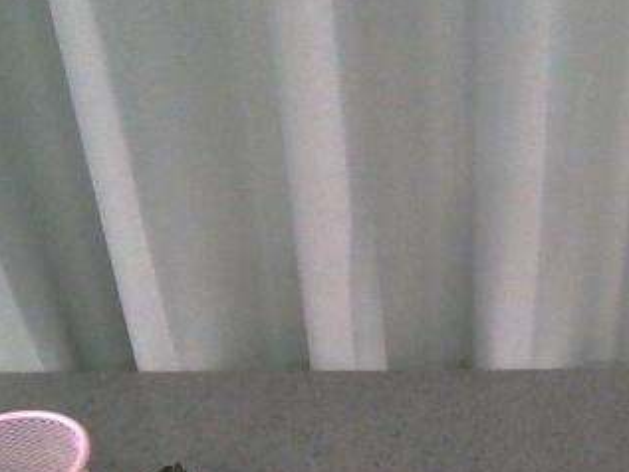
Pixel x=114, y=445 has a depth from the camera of 58 centimetres.
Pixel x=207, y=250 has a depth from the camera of 65 centimetres.
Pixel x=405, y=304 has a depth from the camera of 65 centimetres.
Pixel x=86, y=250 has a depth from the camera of 69 centimetres.
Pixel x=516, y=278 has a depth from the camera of 60 centimetres.
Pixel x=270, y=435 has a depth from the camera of 57 centimetres.
